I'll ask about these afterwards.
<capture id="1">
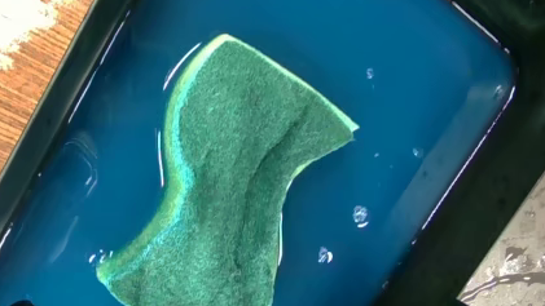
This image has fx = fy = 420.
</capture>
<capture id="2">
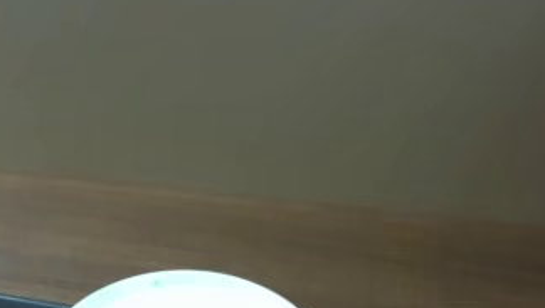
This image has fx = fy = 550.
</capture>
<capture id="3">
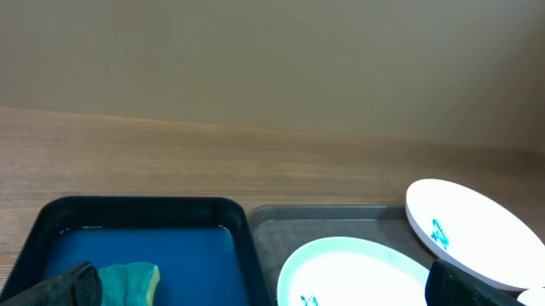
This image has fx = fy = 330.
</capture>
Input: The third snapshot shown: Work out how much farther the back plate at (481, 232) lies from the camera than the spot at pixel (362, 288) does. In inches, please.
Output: 5.0 inches
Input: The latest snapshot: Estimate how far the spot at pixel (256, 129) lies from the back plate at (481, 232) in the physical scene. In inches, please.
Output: 15.9 inches
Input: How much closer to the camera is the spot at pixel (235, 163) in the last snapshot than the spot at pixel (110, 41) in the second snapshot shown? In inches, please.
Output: 3.2 inches
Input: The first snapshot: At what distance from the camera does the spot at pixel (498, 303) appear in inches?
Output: 9.9 inches
